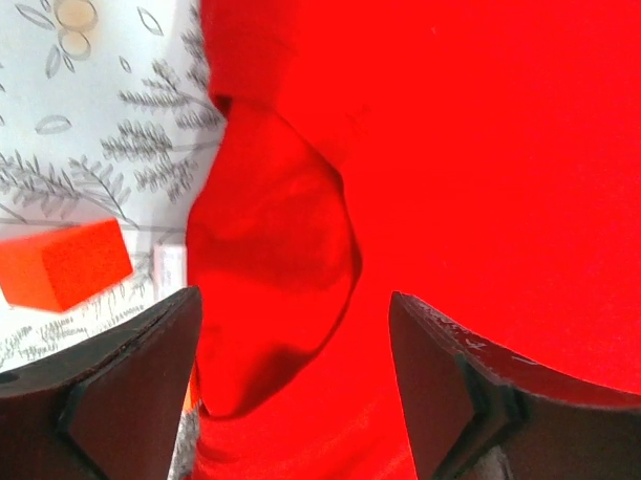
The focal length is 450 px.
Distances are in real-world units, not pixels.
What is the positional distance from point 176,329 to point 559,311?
9.15 inches

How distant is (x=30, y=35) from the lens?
0.483ft

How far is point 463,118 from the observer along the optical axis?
209mm

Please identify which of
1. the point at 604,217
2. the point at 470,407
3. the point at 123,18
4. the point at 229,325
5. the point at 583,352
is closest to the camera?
the point at 470,407

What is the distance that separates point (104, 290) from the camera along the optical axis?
0.169 metres

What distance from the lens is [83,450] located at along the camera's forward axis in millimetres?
69

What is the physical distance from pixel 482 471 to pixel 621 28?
0.236 metres

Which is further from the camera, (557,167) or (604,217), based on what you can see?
(604,217)

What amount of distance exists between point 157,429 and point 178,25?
13.6 centimetres

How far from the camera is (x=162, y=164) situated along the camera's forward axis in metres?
0.174

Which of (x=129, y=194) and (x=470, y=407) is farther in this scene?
(x=129, y=194)

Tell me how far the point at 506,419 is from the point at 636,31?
241 millimetres

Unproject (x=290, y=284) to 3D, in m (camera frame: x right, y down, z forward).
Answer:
(-0.013, 0.018, 0.185)

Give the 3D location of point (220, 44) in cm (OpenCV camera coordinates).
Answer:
(-3.6, -7.0, 16.1)

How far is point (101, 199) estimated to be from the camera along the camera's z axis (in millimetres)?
169

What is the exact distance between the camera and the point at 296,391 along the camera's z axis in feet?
0.634

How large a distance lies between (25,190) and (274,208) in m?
0.092

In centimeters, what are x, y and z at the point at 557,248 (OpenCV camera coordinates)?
(13.1, 0.5, 25.4)

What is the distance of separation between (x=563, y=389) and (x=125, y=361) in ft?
0.255

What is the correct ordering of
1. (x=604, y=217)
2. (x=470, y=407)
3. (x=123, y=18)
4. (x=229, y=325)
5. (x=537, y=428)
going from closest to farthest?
1. (x=537, y=428)
2. (x=470, y=407)
3. (x=123, y=18)
4. (x=229, y=325)
5. (x=604, y=217)

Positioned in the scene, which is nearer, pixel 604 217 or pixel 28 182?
pixel 28 182

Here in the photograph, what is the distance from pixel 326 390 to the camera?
7.91 inches

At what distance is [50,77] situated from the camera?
15.3cm
